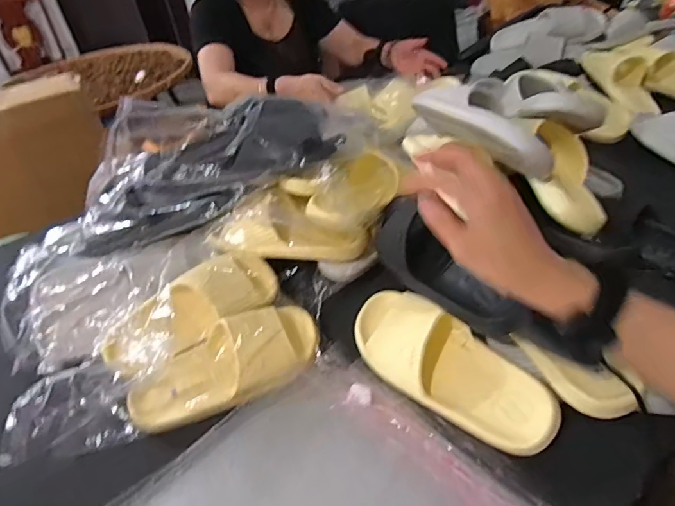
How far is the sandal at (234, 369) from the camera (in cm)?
56.8
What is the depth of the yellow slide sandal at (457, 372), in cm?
53.7
